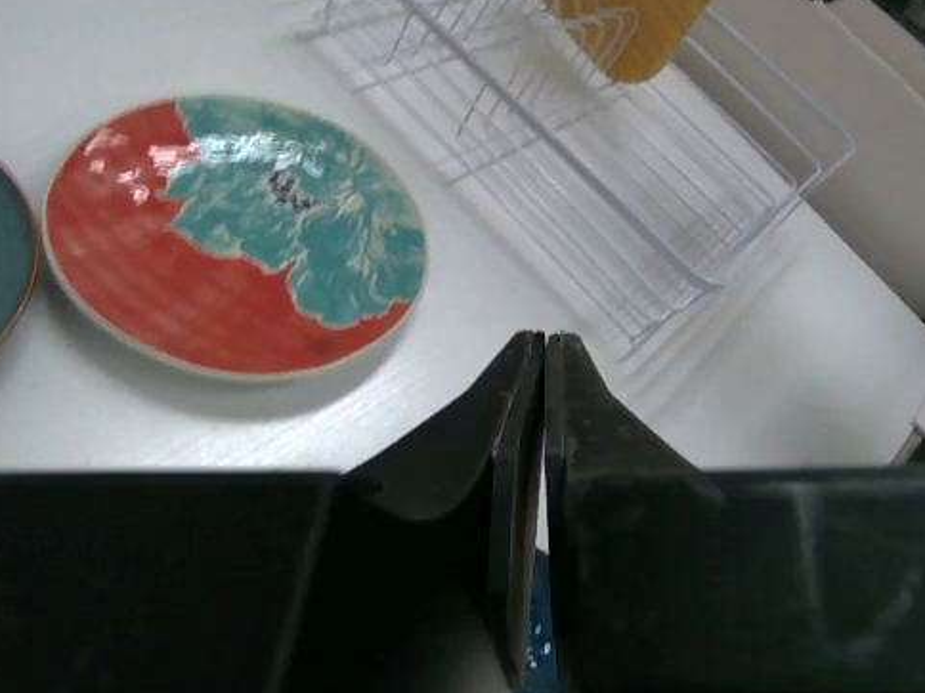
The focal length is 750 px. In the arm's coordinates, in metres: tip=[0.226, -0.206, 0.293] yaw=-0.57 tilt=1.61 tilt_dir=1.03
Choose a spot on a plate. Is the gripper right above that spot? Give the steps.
Plate: pixel (243, 241)
Going straight down, the gripper lands at: (292, 672)
Offset right in the picture: about -0.086 m
Offset up in the picture: about 0.227 m
Picture right, in the arm's axes = (cos(yaw), sin(yaw)) = (cos(-0.57), sin(-0.57)) = (0.842, -0.540)
Picture up, in the arm's axes = (-sin(yaw), cos(yaw)) = (0.540, 0.842)
Move = offset right * picture right + offset up * picture up = -0.086 * (0.842, -0.540) + 0.227 * (0.540, 0.842) = (0.050, 0.238) m
New position = tip + move = (0.226, -0.206) + (0.050, 0.238) = (0.276, 0.032) m
Distance to move = sqrt(0.050^2 + 0.238^2) = 0.243 m
Lined up (within 0.02 m)? 0.243 >= 0.02, so no
